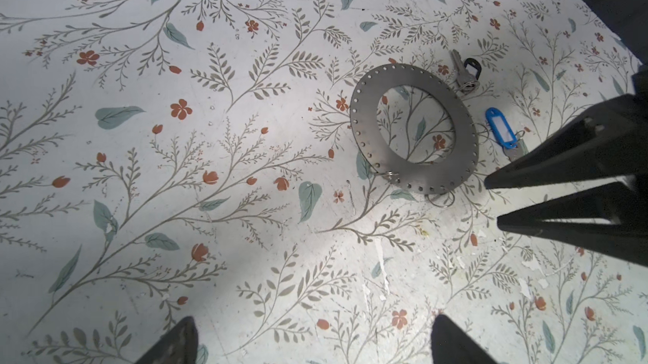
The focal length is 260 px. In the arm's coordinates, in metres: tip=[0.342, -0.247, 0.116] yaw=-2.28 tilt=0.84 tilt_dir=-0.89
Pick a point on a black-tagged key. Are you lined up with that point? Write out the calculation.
Black-tagged key: pixel (463, 73)
Spot straight below the gripper: (283, 309)
Error right in the image ~ 0.199 m
Error up in the image ~ 0.226 m
Image right, in the arm's axes = (cos(yaw), sin(yaw)) = (cos(-2.28), sin(-2.28)) = (-0.651, -0.759)
Image up, in the arm's axes = (-sin(yaw), cos(yaw)) = (0.759, -0.651)
Move = error right * image right + error up * image up = 0.199 * (-0.651, -0.759) + 0.226 * (0.759, -0.651) = (0.042, -0.298) m
Goal = tip + move = (0.342, -0.247) + (0.042, -0.298) = (0.384, -0.545) m
Length of the move = sqrt(0.042**2 + (-0.298)**2) = 0.301 m
Lined up (within 0.02 m)? 0.301 >= 0.02, so no
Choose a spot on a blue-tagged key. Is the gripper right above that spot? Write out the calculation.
Blue-tagged key: pixel (500, 128)
Spot straight below the gripper: (283, 309)
Error right in the image ~ 0.234 m
Error up in the image ~ 0.165 m
Image right, in the arm's axes = (cos(yaw), sin(yaw)) = (cos(-2.28), sin(-2.28)) = (-0.651, -0.759)
Image up, in the arm's axes = (-sin(yaw), cos(yaw)) = (0.759, -0.651)
Move = error right * image right + error up * image up = 0.234 * (-0.651, -0.759) + 0.165 * (0.759, -0.651) = (-0.027, -0.285) m
Goal = tip + move = (0.342, -0.247) + (-0.027, -0.285) = (0.315, -0.532) m
Length of the move = sqrt((-0.027)**2 + (-0.285)**2) = 0.286 m
Lined up (within 0.02 m)? 0.286 >= 0.02, so no
